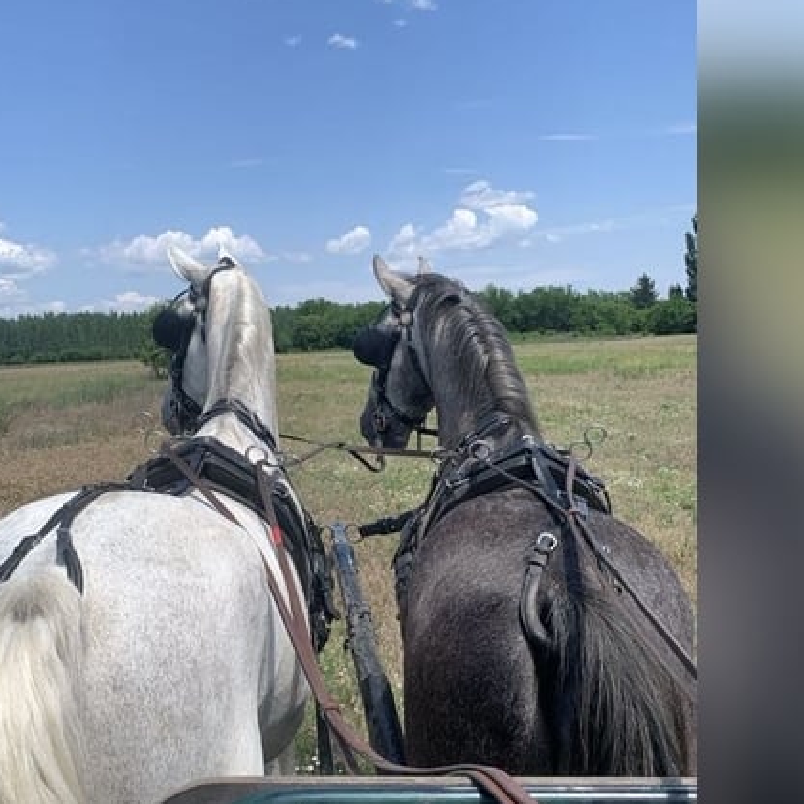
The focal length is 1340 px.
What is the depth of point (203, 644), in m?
2.83
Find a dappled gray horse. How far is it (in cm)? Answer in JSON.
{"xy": [519, 569], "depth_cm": 321.8}
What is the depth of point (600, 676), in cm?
297.4
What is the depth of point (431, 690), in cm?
325.7
